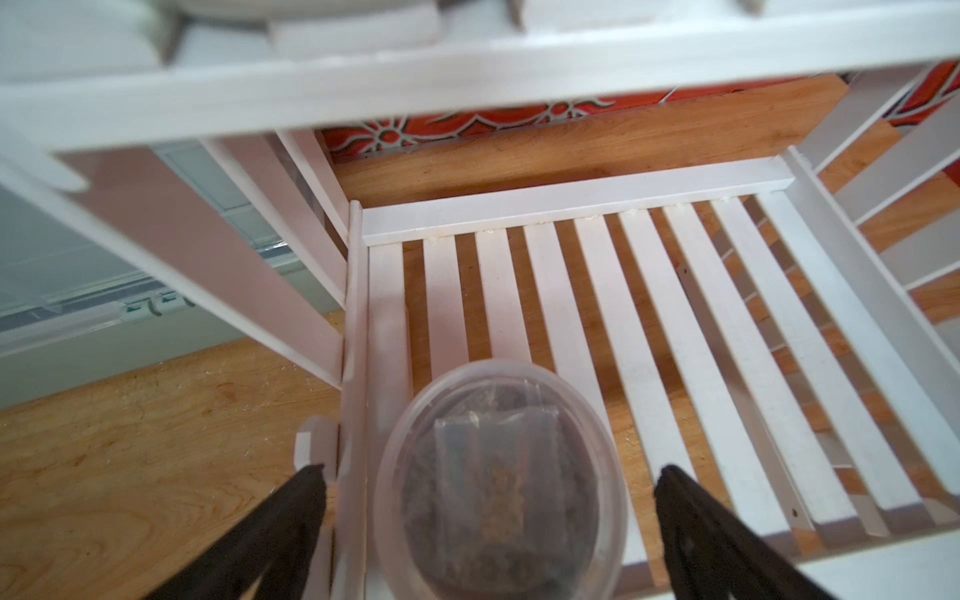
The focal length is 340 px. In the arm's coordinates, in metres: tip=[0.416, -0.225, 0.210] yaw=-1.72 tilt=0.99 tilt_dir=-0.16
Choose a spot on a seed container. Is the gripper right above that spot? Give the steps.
Seed container: at (498, 478)
Spot straight below the gripper: (485, 480)
Error right in the image ≈ 0.004 m
Error up in the image ≈ 0.001 m
Image right, in the arm's axes = (cos(yaw), sin(yaw)) = (cos(-1.72), sin(-1.72)) = (-0.149, -0.989)
Image up, in the arm's axes = (-sin(yaw), cos(yaw)) = (0.989, -0.149)
Move = error right × image right + error up × image up = 0.004 × (-0.149, -0.989) + 0.001 × (0.989, -0.149) = (0.000, -0.004) m
Target = tip + move = (0.416, -0.225) + (0.000, -0.004) = (0.416, -0.229) m
Length of the move = √(0.000² + (-0.004)²) = 0.004 m
Lined up (within 0.02 m)? 0.004 < 0.02, so yes
